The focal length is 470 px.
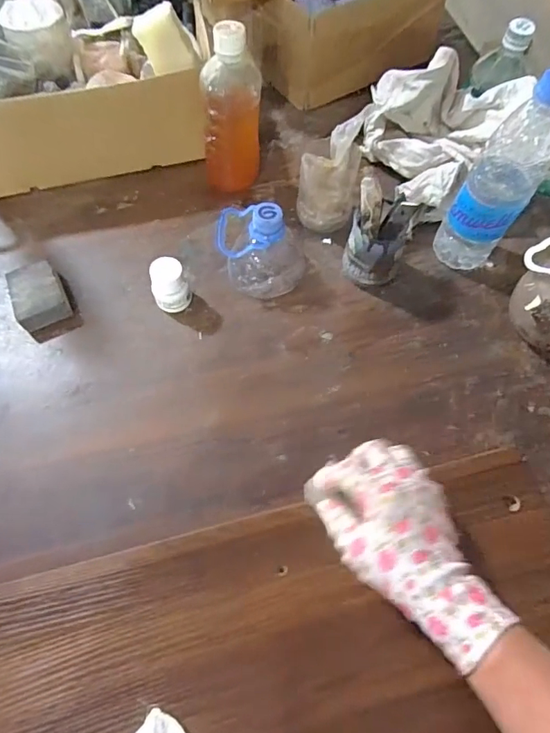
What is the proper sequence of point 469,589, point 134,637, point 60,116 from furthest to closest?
point 60,116 → point 134,637 → point 469,589

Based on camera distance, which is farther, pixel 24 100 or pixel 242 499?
pixel 24 100

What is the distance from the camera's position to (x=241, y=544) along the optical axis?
1.313 ft

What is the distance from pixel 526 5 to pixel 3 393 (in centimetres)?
154.7

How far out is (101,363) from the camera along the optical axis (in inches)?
19.58

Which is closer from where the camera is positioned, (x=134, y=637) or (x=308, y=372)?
(x=134, y=637)

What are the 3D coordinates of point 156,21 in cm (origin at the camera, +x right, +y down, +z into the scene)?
(-12.4, -36.0, 48.7)

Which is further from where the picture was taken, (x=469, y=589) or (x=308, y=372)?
(x=308, y=372)

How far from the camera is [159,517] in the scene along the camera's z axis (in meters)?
0.41

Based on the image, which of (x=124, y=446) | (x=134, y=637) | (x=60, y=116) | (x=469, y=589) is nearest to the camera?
(x=469, y=589)

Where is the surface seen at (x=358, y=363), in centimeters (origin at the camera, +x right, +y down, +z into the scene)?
(8.8, -0.3, 49.3)

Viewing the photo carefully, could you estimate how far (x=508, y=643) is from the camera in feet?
0.95

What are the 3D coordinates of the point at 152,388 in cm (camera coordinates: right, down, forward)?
(-12.7, 2.3, 48.3)

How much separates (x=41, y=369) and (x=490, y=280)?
509mm

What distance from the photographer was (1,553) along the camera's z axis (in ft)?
1.30

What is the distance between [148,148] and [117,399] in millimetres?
326

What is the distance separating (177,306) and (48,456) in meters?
0.20

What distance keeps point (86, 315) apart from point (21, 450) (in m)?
0.16

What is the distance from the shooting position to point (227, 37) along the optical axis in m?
0.45

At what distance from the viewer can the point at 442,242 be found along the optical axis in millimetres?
542

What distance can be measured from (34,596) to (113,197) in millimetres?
456

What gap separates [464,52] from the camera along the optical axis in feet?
2.38

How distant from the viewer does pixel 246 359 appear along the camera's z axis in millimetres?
498
